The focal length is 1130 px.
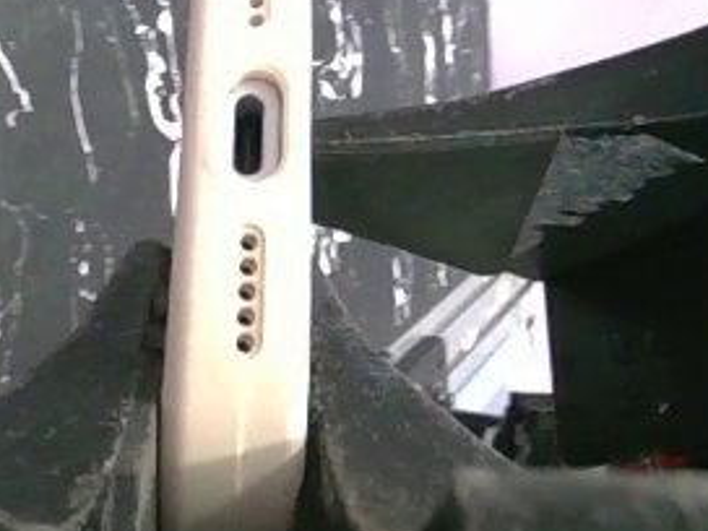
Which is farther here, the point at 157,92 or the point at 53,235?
the point at 157,92

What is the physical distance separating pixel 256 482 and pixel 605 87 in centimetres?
11.0

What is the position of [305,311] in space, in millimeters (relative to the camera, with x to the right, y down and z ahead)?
(-4, 4, 97)

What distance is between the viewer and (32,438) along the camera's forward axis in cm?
8.4

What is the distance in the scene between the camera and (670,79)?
0.583ft

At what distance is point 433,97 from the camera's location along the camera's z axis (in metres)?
0.64

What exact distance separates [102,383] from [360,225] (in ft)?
0.35

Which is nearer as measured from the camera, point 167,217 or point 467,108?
point 467,108

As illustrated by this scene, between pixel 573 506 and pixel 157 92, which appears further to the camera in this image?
pixel 157 92

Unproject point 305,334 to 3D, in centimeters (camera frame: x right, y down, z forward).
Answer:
(-0.4, 0.6, 9.7)

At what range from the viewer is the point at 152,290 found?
0.402 ft

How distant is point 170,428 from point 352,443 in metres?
0.02

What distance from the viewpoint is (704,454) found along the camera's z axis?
19.5 cm

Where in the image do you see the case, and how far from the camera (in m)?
(238, 27), 0.105 m

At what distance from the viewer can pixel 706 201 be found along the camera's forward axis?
0.649ft

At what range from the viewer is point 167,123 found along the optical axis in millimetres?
386

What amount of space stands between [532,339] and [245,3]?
0.73 meters

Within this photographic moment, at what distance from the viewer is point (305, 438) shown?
3.41 inches
